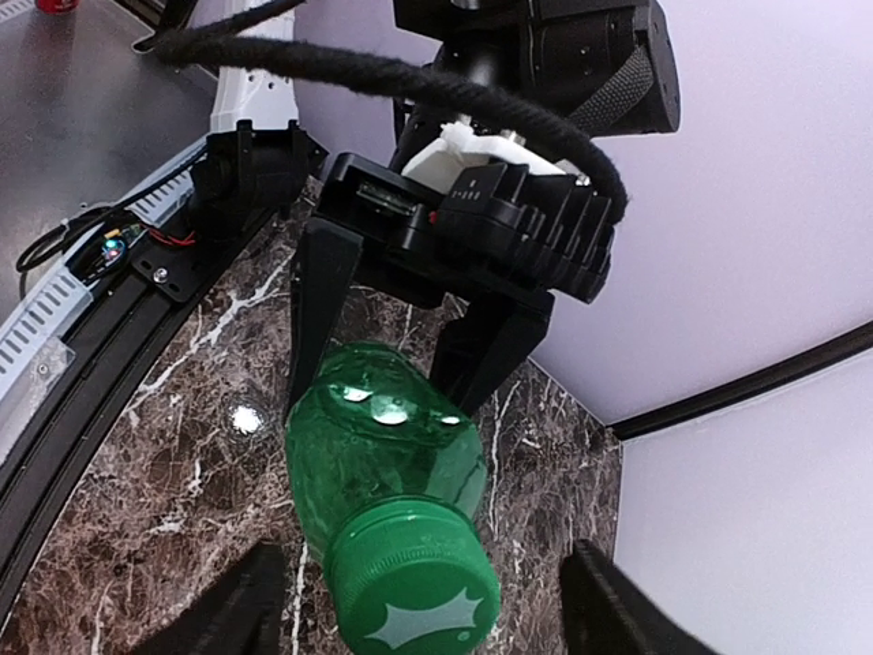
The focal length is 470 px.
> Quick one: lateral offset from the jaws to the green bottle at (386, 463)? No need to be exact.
For the green bottle at (386, 463): 1 cm left.
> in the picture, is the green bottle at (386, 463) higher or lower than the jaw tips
The green bottle at (386, 463) is higher in the picture.
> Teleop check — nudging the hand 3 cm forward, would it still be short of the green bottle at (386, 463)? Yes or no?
No.
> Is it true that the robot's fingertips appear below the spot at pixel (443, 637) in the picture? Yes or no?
No.
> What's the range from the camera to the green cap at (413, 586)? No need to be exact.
Roughly 7 cm from the viewpoint.
